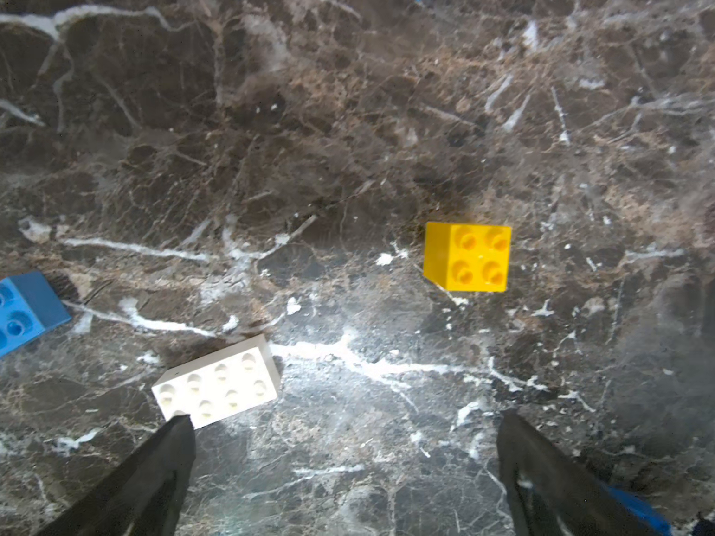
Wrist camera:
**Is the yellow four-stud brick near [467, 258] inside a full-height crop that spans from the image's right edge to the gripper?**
yes

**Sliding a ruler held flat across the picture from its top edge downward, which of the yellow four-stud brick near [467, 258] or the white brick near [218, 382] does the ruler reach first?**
the yellow four-stud brick

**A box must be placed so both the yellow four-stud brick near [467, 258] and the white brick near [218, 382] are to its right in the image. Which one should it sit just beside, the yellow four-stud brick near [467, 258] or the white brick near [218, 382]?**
the white brick

